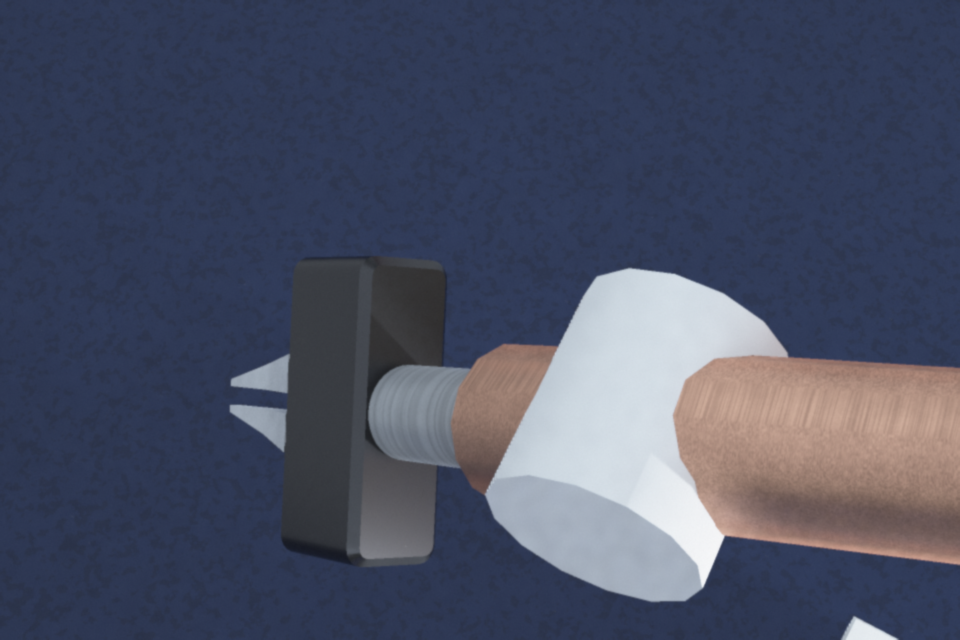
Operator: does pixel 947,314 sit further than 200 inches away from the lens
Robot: nope
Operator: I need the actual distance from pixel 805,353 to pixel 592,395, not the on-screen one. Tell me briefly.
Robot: Roughly 60 inches in a straight line.
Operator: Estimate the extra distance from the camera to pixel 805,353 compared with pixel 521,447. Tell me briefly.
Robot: Something like 58 inches.
